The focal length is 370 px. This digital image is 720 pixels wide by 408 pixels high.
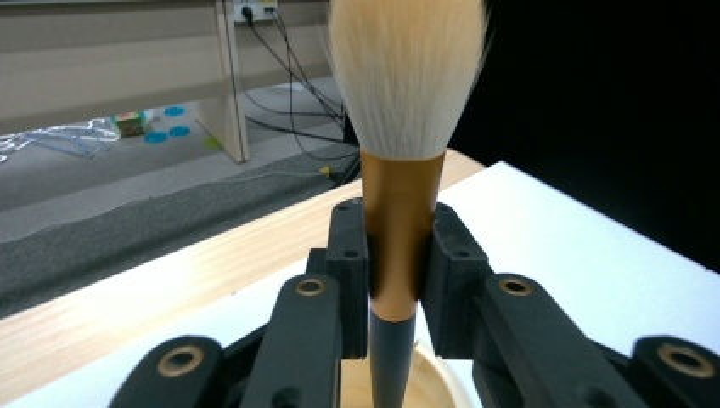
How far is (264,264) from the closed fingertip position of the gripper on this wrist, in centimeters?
27.8

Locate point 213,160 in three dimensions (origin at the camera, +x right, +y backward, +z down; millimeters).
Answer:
(-686, -1718, -205)

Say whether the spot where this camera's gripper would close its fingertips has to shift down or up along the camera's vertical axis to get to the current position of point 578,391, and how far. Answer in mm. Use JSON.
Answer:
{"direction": "down", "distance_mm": 16}

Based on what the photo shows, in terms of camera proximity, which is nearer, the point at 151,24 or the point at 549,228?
the point at 549,228

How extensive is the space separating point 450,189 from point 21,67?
132.1 cm

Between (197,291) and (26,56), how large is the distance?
1216mm

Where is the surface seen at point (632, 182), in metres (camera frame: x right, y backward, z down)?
(0.572, -0.767, -0.046)

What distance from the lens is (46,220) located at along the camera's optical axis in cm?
131.3

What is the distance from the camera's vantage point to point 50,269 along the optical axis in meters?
1.156

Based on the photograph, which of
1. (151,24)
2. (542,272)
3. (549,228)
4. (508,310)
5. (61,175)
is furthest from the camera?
(61,175)

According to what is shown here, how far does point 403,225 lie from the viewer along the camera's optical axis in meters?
0.084

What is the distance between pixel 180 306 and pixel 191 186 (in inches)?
53.58

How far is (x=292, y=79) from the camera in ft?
5.357

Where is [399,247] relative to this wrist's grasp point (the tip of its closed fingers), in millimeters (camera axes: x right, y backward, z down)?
(0, 27, 3)

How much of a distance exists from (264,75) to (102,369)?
1.471m

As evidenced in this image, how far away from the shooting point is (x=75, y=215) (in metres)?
1.349

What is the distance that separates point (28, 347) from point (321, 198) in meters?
0.300

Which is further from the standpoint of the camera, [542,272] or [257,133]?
[257,133]

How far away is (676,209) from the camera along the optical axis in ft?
2.370

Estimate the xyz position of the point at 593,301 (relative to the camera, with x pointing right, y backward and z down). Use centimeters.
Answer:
(21.2, -33.3, 8.8)

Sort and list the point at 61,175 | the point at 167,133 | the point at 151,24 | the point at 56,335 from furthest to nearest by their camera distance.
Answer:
the point at 167,133 → the point at 61,175 → the point at 151,24 → the point at 56,335

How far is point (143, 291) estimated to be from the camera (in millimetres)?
330

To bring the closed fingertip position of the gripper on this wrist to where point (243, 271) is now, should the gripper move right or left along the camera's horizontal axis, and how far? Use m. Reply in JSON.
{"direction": "left", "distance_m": 0.122}

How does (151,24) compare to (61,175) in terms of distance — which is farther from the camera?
(61,175)

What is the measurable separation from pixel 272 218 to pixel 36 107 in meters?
1.206

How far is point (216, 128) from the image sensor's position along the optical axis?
177.8cm

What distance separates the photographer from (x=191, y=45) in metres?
1.320
